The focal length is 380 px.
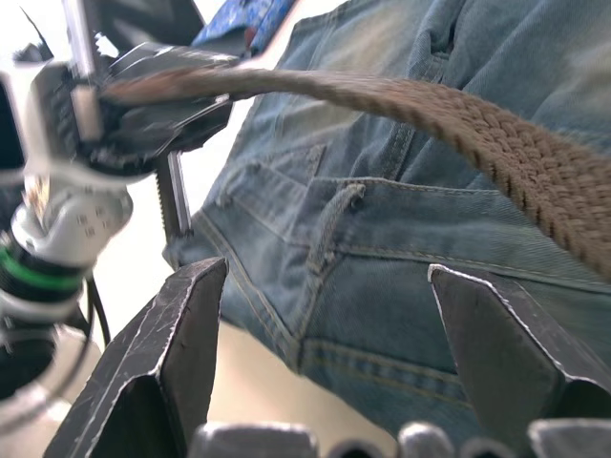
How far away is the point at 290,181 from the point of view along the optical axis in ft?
0.99

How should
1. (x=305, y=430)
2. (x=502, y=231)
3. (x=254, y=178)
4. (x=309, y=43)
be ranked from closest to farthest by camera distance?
(x=305, y=430), (x=502, y=231), (x=254, y=178), (x=309, y=43)

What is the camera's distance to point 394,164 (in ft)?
0.77

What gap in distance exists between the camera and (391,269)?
178 mm

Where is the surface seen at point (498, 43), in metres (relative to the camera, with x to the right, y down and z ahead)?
(0.120, -0.116, 0.230)

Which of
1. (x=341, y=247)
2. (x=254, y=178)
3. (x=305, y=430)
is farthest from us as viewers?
(x=254, y=178)

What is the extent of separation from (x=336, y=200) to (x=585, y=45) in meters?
0.15

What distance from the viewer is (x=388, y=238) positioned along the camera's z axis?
188mm

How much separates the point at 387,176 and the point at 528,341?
0.18 m

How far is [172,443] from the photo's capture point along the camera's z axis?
0.06 meters

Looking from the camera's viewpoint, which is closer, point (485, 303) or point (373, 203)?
point (485, 303)

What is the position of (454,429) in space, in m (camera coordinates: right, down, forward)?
(0.054, 0.072, 0.135)

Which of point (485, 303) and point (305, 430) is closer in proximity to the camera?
point (305, 430)

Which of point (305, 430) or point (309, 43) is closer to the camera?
point (305, 430)

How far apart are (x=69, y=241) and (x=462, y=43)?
28.7 cm

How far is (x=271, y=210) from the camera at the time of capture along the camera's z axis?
0.29m

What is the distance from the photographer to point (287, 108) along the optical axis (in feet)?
1.29

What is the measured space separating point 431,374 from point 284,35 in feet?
1.73

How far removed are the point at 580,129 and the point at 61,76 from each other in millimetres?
234

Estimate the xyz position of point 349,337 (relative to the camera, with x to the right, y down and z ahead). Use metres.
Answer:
(0.021, 0.050, 0.177)

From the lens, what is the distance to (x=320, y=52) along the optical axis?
41.3cm

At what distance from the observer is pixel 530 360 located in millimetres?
65

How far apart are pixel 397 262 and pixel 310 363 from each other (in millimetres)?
66
